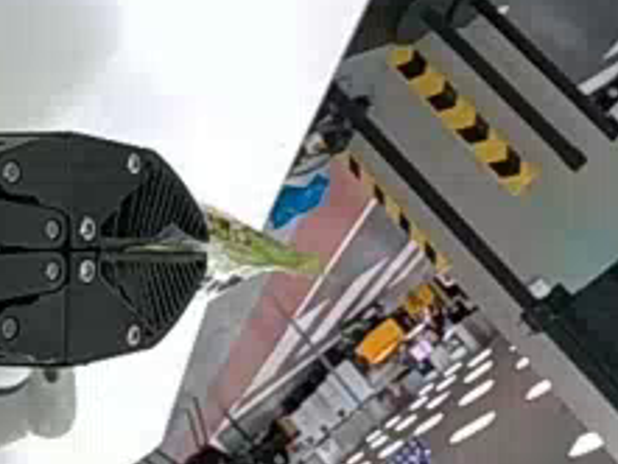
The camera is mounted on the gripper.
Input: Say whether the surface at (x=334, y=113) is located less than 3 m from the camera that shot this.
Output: yes
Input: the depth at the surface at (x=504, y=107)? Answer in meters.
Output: 2.51
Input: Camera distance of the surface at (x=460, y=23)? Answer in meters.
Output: 2.69
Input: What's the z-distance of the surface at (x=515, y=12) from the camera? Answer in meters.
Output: 3.14
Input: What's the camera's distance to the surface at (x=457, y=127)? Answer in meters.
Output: 2.41
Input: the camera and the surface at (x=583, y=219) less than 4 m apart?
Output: yes
